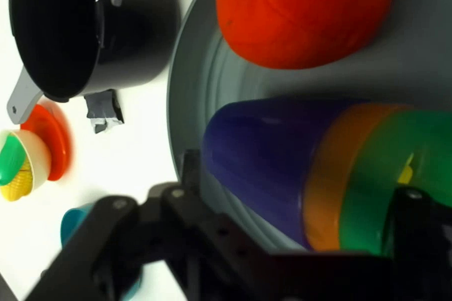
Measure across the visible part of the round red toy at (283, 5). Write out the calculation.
Actual span: about 7.7 cm
Endpoints: (216, 5), (389, 5)
Span in the image = 389 - 216 = 173 px
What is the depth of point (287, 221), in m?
0.160
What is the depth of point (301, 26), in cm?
14.9
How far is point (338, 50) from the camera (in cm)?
16.7
